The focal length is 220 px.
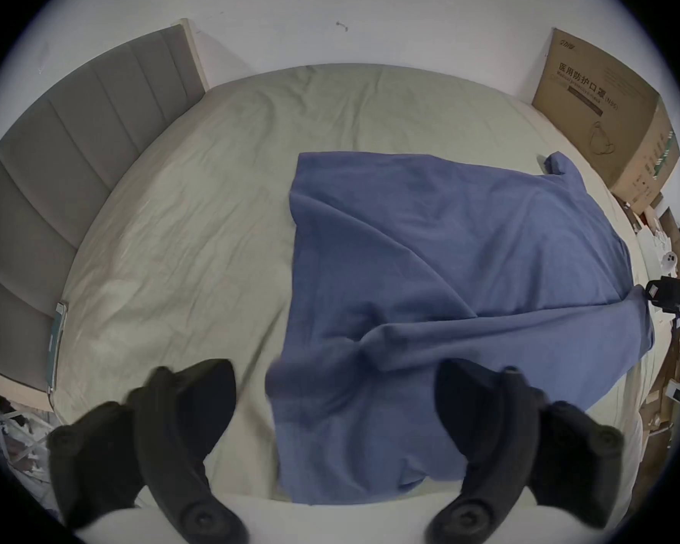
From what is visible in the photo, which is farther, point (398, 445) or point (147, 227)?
point (147, 227)

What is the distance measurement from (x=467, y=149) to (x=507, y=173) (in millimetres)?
78

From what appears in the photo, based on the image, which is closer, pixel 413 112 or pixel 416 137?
pixel 416 137

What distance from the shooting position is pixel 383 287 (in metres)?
0.169

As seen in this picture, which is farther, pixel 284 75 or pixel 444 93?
pixel 284 75

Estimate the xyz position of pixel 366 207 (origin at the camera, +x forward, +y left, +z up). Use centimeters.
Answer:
(21.2, -2.6, 6.5)

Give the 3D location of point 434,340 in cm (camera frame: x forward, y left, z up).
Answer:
(14.9, -7.1, -5.2)

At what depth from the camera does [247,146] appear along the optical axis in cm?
28.9

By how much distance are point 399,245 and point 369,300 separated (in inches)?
2.14

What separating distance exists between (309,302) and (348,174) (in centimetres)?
15.5

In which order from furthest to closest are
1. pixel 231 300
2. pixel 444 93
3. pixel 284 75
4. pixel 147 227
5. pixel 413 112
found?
pixel 284 75
pixel 444 93
pixel 413 112
pixel 147 227
pixel 231 300

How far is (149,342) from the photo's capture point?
0.518 feet

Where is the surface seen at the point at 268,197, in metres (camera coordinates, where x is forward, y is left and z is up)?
(0.231, 0.082, 0.086)

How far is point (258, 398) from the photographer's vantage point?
141 millimetres

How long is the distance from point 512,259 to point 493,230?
3.6 cm

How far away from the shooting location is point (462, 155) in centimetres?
26.7

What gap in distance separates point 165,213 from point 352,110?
1.191 feet

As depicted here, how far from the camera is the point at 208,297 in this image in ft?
0.588

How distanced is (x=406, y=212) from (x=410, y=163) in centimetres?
8.2

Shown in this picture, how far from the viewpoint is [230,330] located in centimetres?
16.6

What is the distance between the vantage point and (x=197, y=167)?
278mm

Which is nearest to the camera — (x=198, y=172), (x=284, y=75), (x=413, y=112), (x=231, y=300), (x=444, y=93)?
(x=231, y=300)

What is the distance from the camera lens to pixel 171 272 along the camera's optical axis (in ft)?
0.635
